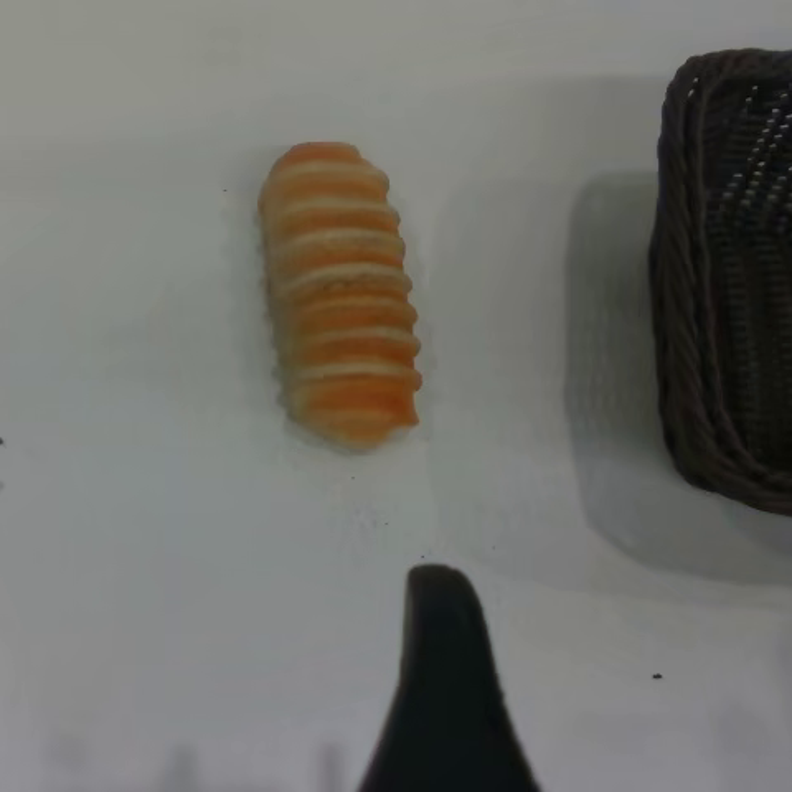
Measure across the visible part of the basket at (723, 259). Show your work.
Physical span ~ 18.3 cm
Opposite edges: (724, 51), (724, 494)
Span in the image = 494 - 51 = 443 px
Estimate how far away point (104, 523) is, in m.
0.436
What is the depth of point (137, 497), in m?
0.441
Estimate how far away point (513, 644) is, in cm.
42.6
